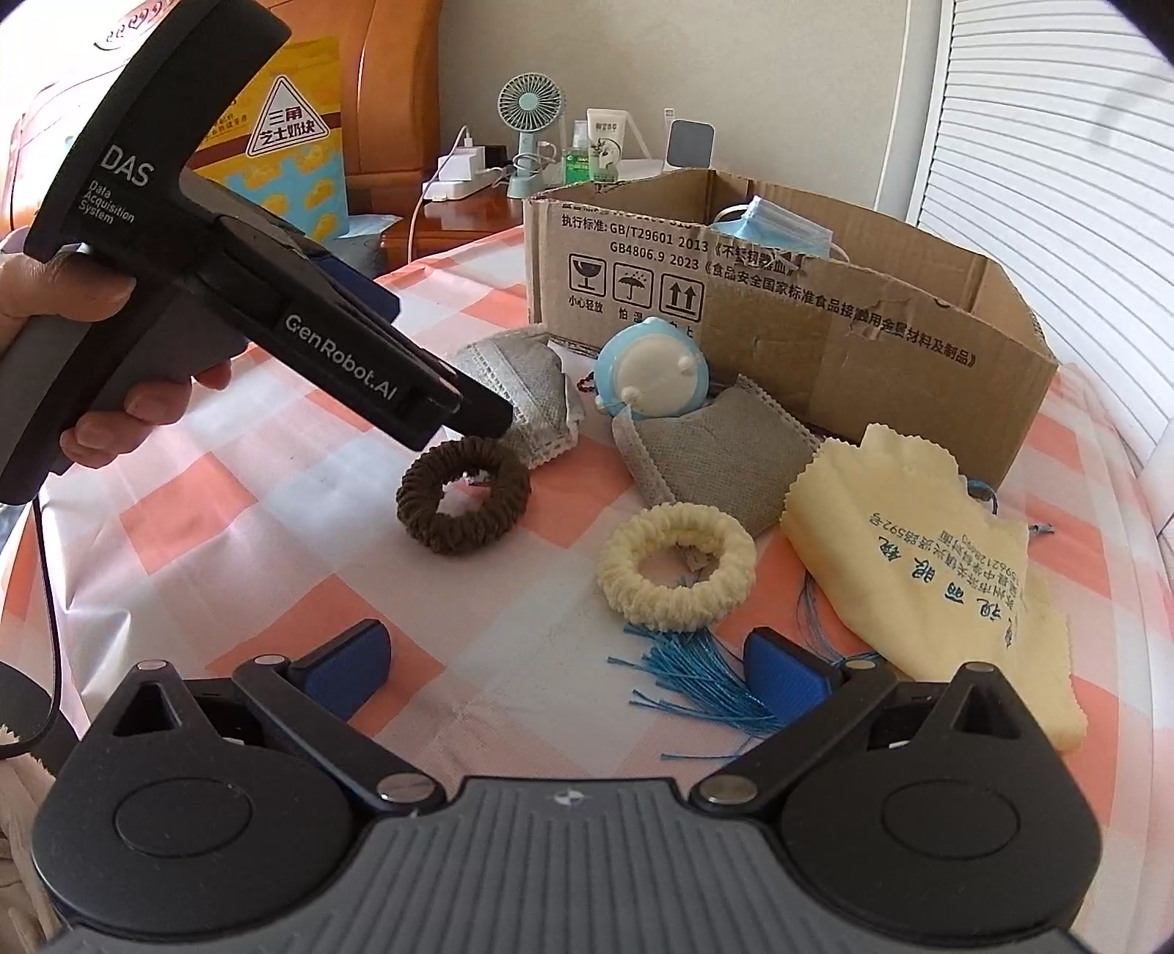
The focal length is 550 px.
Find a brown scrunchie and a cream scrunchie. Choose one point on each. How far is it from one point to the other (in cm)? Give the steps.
Brown scrunchie: pixel (446, 534), depth: about 17.0 cm
Cream scrunchie: pixel (690, 525), depth: about 16.5 cm
Difference in the image plane: about 7.6 cm
Depth difference = 17.0 - 16.5 = 0.5 cm
Distance = sqrt(difference in the image plane^2 + depth difference^2) = sqrt(7.6^2 + 0.5^2) = 7.6 cm
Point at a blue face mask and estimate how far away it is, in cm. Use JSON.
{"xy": [764, 223], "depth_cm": 26.9}
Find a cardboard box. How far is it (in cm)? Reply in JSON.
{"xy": [919, 339], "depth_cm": 17.2}
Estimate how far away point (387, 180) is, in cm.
73.3
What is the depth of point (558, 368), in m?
0.21
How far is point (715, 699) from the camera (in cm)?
13.8
